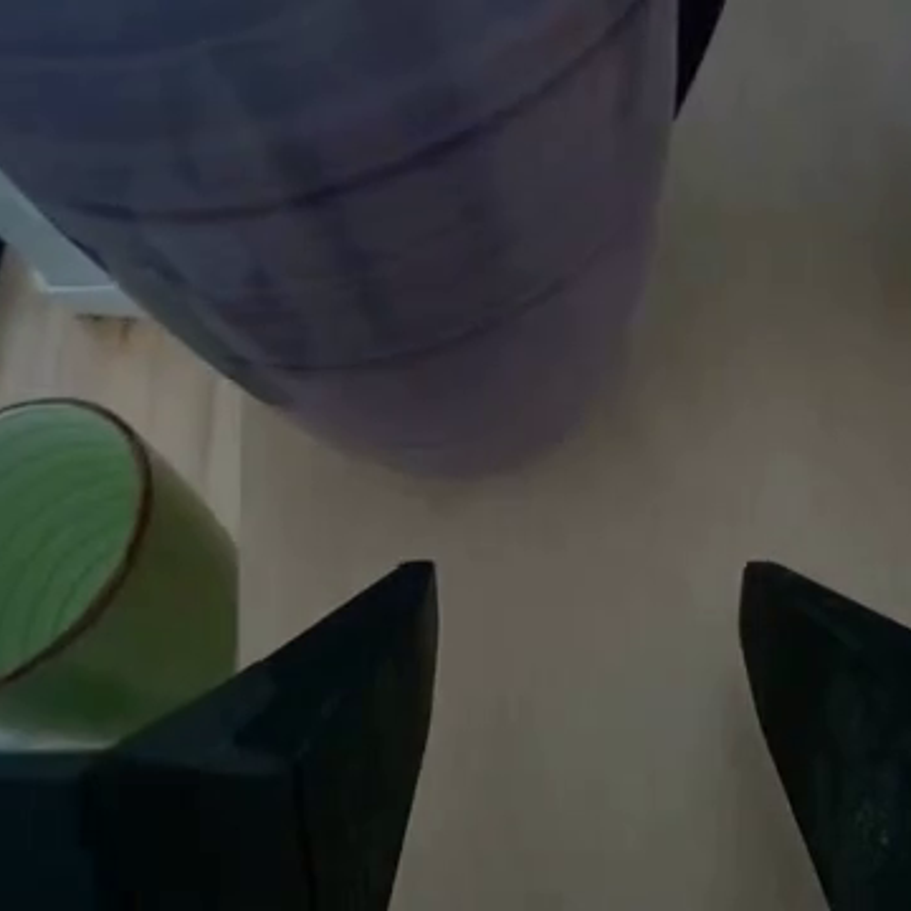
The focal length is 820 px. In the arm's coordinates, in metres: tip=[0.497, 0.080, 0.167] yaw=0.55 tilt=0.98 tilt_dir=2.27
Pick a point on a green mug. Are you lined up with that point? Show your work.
Green mug: pixel (36, 608)
Where the gripper would land if lowered straight down: (617, 642)
Offset right in the picture: about -0.150 m
Offset up in the picture: about 0.040 m
Picture right, in the arm's axes = (cos(yaw), sin(yaw)) = (cos(0.55), sin(0.55)) = (0.853, 0.523)
Picture up, in the arm's axes = (-sin(yaw), cos(yaw)) = (-0.523, 0.853)
Move = offset right * picture right + offset up * picture up = -0.150 * (0.853, 0.523) + 0.040 * (-0.523, 0.853) = (-0.149, -0.044) m
New position = tip + move = (0.497, 0.080) + (-0.149, -0.044) = (0.348, 0.036) m
Distance to move = sqrt((-0.149)^2 + (-0.044)^2) = 0.155 m
Lined up (within 0.02 m)? 0.155 >= 0.02, so no
